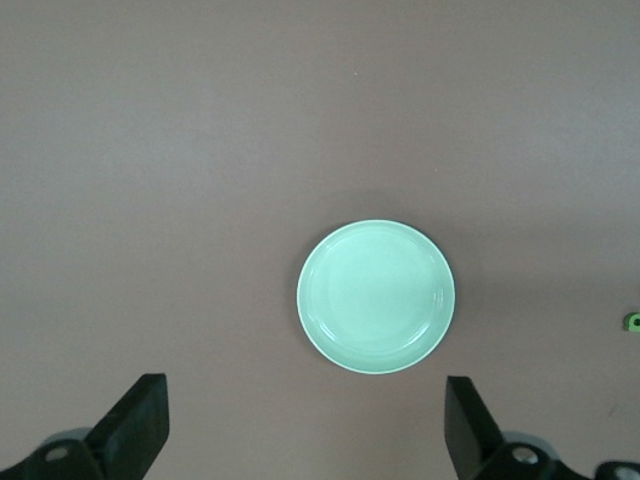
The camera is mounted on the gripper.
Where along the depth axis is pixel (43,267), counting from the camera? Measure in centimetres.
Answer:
around 63.3 cm
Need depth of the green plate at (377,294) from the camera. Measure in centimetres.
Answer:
around 62.1 cm
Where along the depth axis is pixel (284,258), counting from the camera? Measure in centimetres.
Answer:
around 62.2 cm
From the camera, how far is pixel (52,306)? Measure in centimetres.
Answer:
around 63.9 cm
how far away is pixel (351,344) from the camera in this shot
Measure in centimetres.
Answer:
around 62.8 cm
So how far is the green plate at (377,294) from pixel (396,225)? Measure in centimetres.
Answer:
around 9.8 cm
